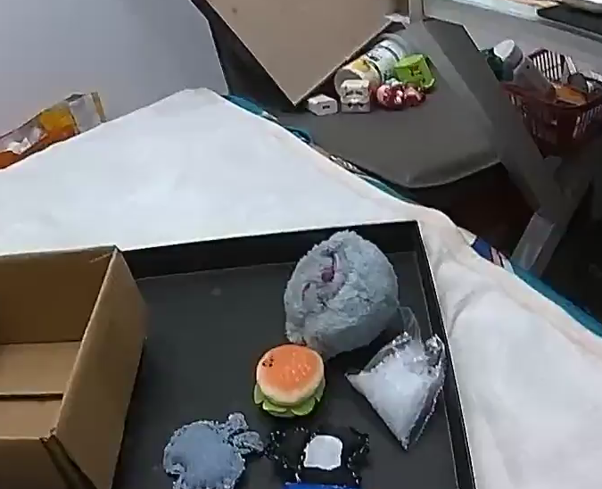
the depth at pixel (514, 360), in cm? Roughly 49.6 cm from the viewpoint.
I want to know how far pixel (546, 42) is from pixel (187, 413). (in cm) The distance is about 41.5 cm.
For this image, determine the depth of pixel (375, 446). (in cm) It's roughly 45.0 cm from the lens.
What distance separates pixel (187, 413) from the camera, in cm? 49.1 cm from the camera.
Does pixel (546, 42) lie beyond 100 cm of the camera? nope
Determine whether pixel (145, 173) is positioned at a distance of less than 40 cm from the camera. nope
